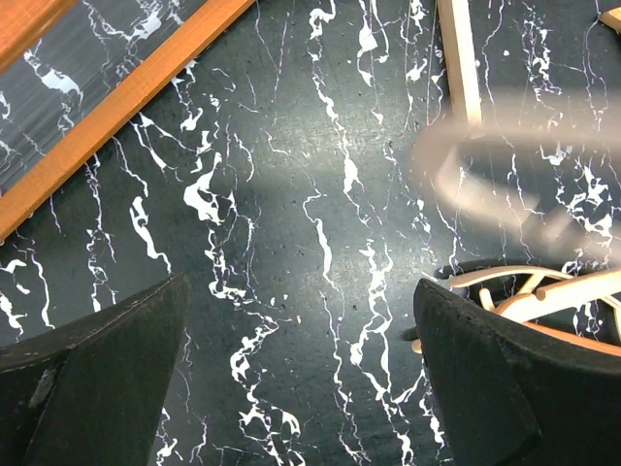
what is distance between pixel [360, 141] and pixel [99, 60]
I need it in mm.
Approximately 215 mm

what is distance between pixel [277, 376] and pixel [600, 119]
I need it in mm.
Approximately 372 mm

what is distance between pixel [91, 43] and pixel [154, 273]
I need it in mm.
Approximately 185 mm

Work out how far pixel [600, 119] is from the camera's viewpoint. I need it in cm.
Approximately 33.9 cm

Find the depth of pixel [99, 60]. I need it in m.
Approximately 0.290 m

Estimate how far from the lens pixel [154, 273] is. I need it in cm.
Approximately 32.0 cm

